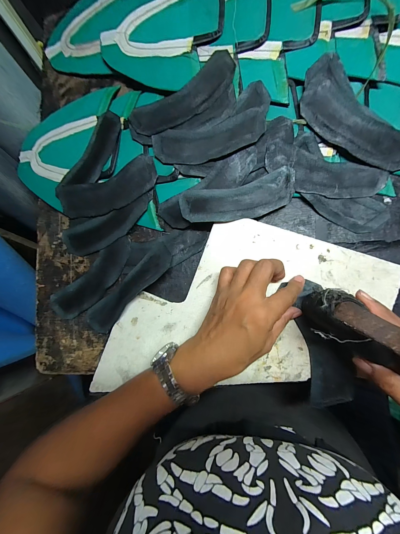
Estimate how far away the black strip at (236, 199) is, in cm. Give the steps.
Edge pixels: (181, 213), (294, 186)
True span ≈ 15.2 cm
Span in the image = √((294 − 181)² + (213 − 186)²) = 116 px
Focal length ≈ 210 px
Depth = focal length × true span ÷ span in the image = 210 × 15.2 ÷ 116 = 27.5 cm
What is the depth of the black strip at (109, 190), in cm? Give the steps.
Edge pixels: (62, 207), (156, 171)
True span ≈ 14.7 cm
Span in the image = √((156 − 62)² + (207 − 171)²) = 101 px
Depth = focal length × true span ÷ span in the image = 210 × 14.7 ÷ 101 = 30.6 cm
